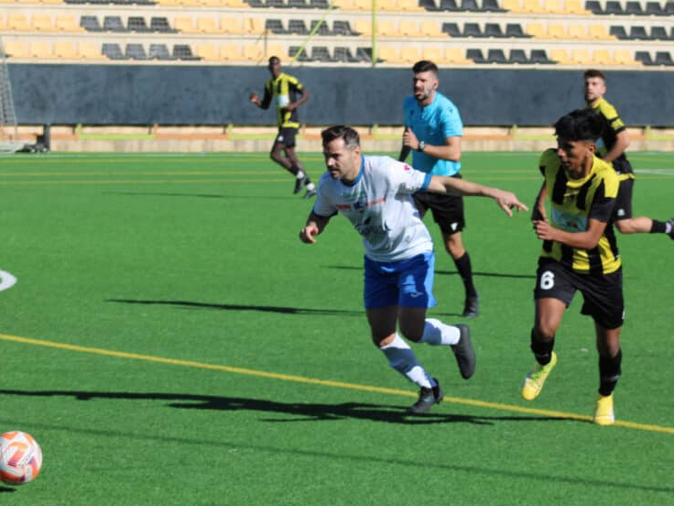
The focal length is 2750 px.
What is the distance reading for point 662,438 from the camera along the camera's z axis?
48.5 ft

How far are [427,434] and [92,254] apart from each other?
57.4 ft

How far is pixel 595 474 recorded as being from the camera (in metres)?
13.2

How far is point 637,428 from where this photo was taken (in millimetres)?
15288

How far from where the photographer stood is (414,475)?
13.1 m

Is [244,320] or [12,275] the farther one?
[12,275]

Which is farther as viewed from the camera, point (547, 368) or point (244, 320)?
point (244, 320)

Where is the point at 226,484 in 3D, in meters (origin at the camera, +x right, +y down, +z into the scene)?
(-0.51, 1.07, 12.73)

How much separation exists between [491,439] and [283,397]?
2.46 meters

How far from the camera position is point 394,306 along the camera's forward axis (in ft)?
54.0

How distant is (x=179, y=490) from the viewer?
41.0 feet

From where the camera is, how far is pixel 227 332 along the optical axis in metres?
21.7

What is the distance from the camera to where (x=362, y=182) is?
52.1ft

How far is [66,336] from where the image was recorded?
21.1 metres

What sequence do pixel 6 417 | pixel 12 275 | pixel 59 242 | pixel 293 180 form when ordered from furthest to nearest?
pixel 293 180 → pixel 59 242 → pixel 12 275 → pixel 6 417

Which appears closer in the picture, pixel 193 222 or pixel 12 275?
pixel 12 275

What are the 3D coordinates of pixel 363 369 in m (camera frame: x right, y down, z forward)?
(0.18, 0.80, 18.74)

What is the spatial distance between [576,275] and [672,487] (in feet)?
10.0

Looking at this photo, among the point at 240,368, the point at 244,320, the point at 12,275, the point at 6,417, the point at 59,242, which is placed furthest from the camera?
the point at 59,242

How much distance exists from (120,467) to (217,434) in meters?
1.58

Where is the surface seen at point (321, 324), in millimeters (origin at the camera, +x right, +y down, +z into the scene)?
(-124, 588, 22496)

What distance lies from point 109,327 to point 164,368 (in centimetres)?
345

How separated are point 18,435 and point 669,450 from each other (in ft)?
11.7
